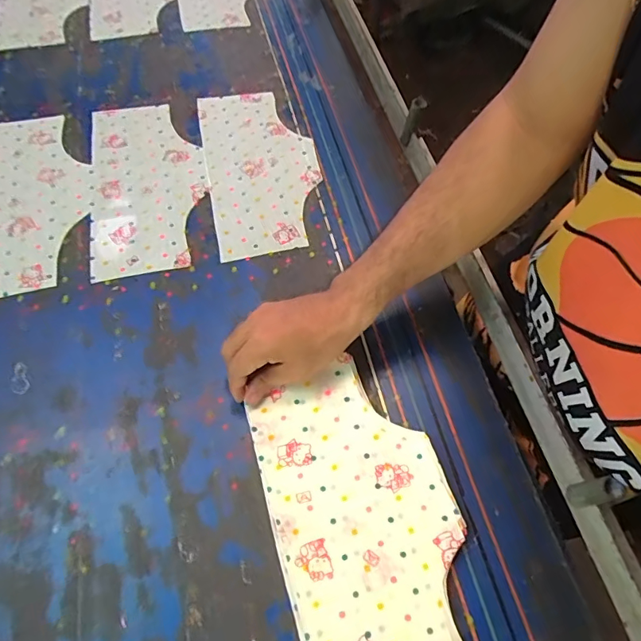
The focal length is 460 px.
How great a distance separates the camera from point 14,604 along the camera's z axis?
390 mm

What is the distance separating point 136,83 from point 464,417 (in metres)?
0.717

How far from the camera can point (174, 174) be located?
642 mm

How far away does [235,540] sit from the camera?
1.351ft

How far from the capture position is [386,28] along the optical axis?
2260mm

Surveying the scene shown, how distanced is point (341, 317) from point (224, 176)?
1.062ft

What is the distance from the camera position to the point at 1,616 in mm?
386

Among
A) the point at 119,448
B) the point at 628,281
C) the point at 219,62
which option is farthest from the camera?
the point at 219,62

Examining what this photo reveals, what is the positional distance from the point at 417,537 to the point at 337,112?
0.608 meters

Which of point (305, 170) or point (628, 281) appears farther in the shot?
point (305, 170)

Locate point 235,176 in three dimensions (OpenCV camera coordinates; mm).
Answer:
(-115, -196, 637)

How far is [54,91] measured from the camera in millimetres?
745

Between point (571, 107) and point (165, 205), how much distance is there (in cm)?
47.8

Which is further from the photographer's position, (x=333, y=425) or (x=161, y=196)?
(x=161, y=196)

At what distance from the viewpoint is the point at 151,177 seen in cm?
63.6

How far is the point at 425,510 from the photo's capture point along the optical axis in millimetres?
404

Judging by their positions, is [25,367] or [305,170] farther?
[305,170]

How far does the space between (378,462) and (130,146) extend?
0.558 metres

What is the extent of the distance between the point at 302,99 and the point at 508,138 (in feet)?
1.505

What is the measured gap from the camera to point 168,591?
0.393m

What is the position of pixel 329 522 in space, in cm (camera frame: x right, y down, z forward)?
(0.9, 18.0, 40.2)

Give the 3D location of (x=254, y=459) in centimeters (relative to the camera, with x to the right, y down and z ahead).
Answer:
(-6.3, 13.5, 44.2)

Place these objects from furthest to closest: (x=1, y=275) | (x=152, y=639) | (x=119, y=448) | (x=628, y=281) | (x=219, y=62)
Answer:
(x=219, y=62) > (x=1, y=275) > (x=119, y=448) > (x=152, y=639) > (x=628, y=281)
